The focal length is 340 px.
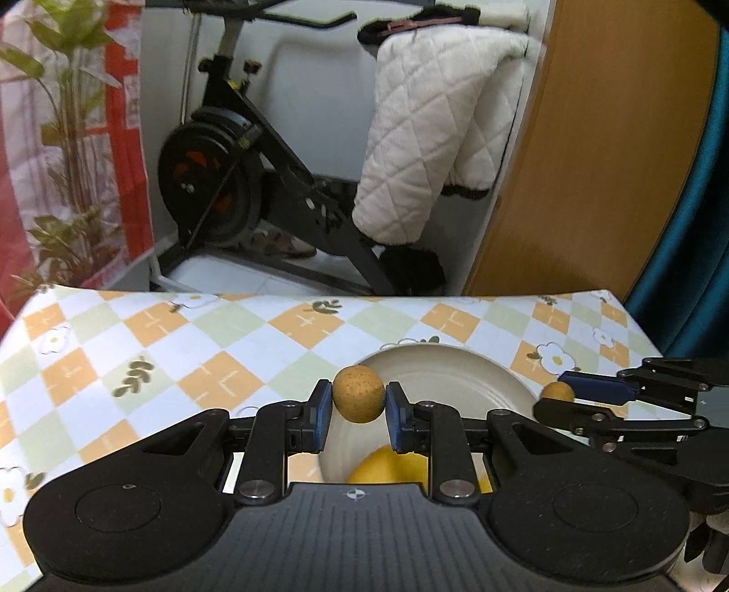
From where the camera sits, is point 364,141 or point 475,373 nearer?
point 475,373

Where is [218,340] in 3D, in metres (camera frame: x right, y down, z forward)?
(-0.130, 0.031, 0.301)

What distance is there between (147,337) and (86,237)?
610 mm

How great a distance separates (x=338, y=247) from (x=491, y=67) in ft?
2.223

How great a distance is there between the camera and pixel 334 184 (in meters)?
0.855

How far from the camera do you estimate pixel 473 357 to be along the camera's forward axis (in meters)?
0.293

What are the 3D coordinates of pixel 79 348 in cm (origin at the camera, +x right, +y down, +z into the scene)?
(-27.8, 4.0, 25.6)

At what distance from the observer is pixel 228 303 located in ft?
1.127

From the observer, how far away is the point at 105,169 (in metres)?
0.612

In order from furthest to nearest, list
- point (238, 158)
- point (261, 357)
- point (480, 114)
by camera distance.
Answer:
point (238, 158), point (480, 114), point (261, 357)

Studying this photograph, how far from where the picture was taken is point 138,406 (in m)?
0.231

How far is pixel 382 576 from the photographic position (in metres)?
0.039

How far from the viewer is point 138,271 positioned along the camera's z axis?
34.67 inches

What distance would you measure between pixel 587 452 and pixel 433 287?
3.614ft

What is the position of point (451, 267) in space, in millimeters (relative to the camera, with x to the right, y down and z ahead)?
(343, -149, 1194)

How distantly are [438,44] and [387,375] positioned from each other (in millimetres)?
632

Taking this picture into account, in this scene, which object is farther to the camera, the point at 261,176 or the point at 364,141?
the point at 364,141

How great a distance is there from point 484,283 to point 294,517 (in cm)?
61.0

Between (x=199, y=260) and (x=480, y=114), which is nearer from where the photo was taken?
(x=480, y=114)

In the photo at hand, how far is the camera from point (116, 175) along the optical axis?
0.655m

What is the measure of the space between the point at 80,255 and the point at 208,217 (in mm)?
517

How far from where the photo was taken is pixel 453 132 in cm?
55.8

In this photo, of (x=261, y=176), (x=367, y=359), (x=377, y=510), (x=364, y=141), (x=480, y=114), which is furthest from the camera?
(x=364, y=141)
